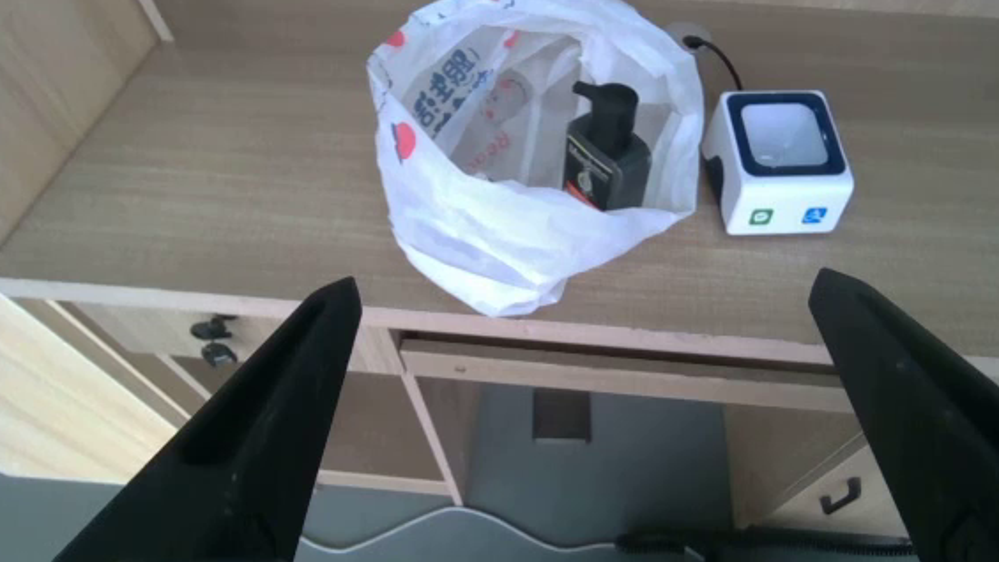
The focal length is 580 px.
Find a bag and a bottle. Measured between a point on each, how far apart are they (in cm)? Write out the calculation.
Bag: pixel (476, 71), depth ≈ 55.1 cm
Bottle: pixel (605, 151), depth ≈ 41.0 cm
Difference across the image ≈ 15.9 cm
Depth difference = 55.1 - 41.0 = 14.1 cm
Distance = sqrt(difference across the image^2 + depth difference^2) = sqrt(15.9^2 + 14.1^2) = 21.3 cm
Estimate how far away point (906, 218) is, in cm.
51.8
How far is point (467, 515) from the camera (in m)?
1.058
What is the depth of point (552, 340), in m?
0.464
